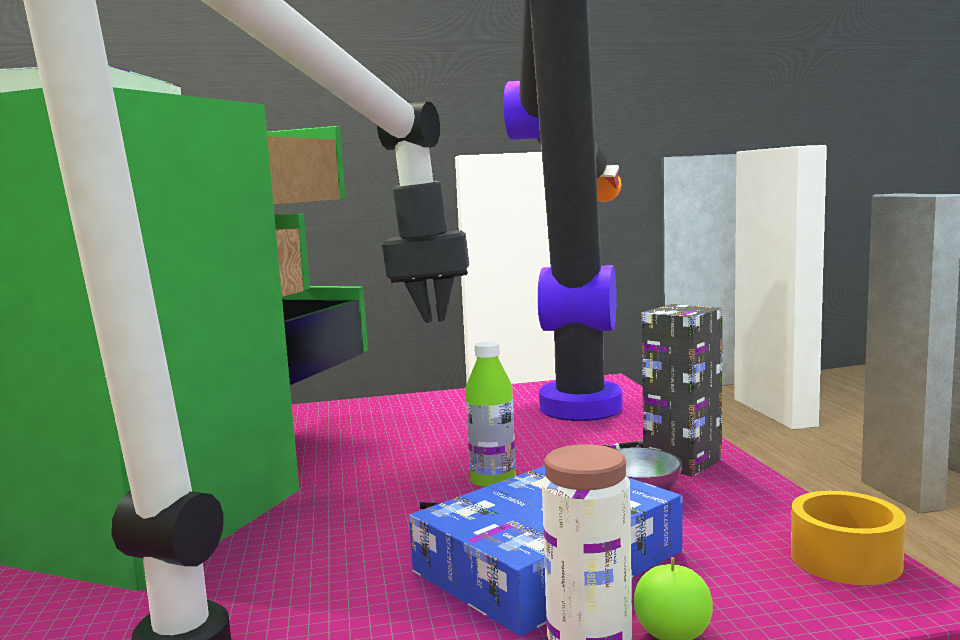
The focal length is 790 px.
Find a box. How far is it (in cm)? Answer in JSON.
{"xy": [683, 383], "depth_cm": 94.1}
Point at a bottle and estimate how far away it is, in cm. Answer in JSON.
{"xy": [490, 418], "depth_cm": 93.7}
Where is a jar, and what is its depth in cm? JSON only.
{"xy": [587, 544], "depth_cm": 57.9}
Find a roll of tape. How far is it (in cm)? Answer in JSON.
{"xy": [848, 545], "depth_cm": 68.8}
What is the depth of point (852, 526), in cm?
76.5
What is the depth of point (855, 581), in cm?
69.1
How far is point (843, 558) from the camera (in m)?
0.691
